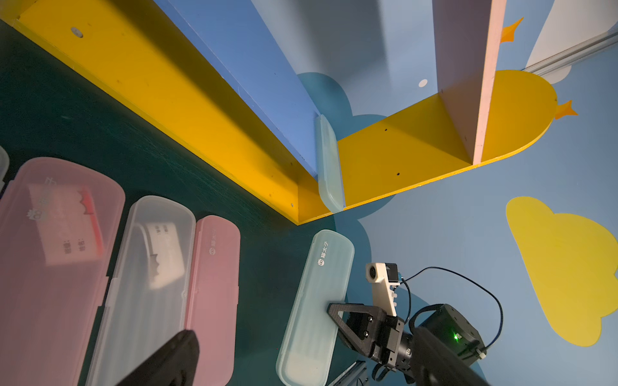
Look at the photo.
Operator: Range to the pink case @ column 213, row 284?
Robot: roughly 30.7 cm
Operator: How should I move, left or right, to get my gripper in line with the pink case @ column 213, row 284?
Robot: left
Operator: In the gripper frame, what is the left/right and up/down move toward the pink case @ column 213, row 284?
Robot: 12.9 cm to the left, then 13.9 cm down
